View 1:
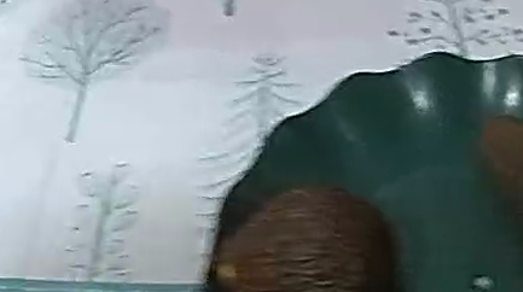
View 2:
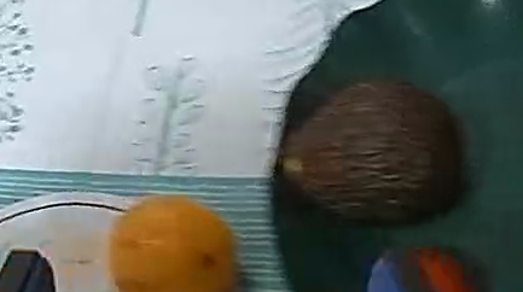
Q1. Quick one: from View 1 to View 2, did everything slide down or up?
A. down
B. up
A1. B

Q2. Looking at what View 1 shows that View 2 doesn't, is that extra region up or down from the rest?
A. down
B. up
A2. B

